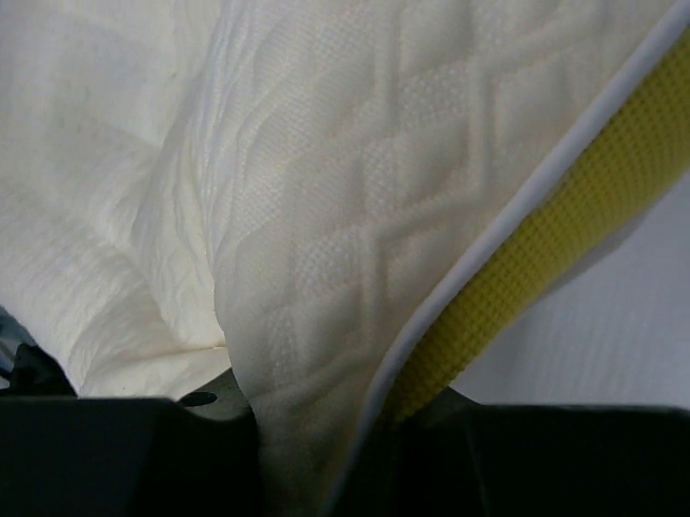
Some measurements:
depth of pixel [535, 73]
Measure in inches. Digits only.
2.9
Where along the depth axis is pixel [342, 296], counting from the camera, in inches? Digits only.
3.1
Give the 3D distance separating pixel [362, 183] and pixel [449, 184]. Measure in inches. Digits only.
0.6
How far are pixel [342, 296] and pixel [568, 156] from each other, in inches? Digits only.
1.8
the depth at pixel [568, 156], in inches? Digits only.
2.8
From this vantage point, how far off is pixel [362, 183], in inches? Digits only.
3.1
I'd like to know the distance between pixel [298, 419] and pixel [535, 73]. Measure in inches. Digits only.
2.9
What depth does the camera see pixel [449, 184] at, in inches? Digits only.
3.0
